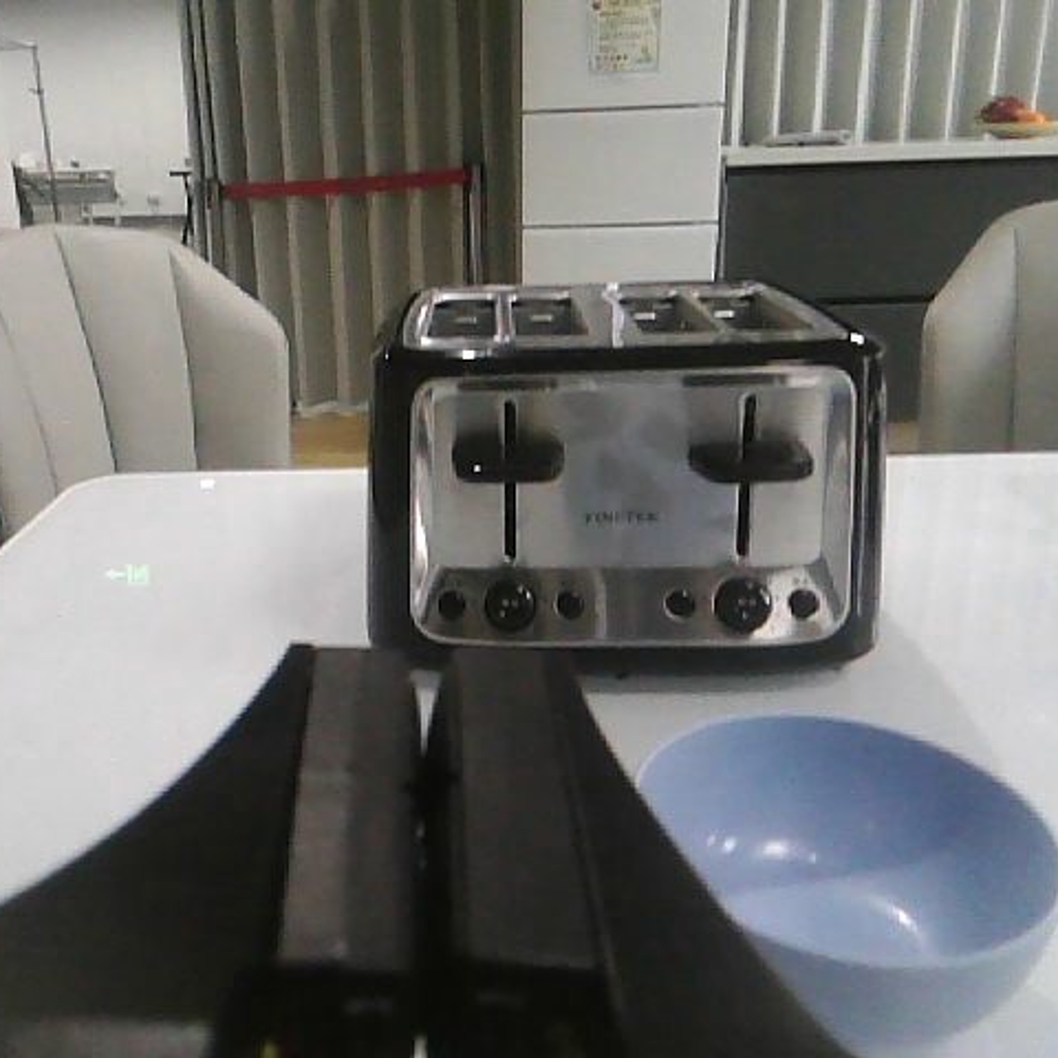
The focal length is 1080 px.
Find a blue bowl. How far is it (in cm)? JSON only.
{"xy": [891, 876], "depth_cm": 39.8}
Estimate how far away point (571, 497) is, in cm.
54.1
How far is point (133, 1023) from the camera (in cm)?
5.9
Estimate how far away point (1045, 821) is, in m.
0.354
